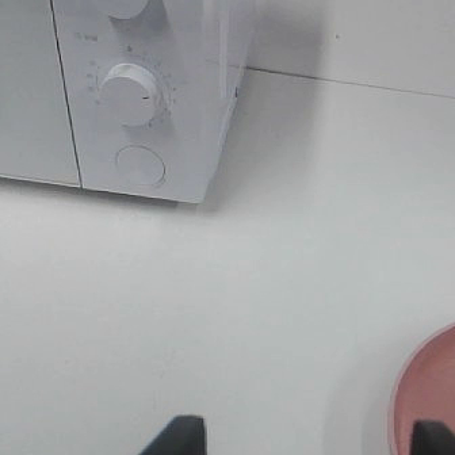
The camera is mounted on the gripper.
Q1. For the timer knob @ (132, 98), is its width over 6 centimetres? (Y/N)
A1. N.

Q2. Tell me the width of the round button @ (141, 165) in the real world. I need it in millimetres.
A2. 35 millimetres.

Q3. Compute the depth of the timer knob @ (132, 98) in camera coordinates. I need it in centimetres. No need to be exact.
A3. 44 centimetres.

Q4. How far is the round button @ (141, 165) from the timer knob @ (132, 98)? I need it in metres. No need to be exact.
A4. 0.07 metres.

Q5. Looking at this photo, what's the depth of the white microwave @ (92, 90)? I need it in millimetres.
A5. 450 millimetres.

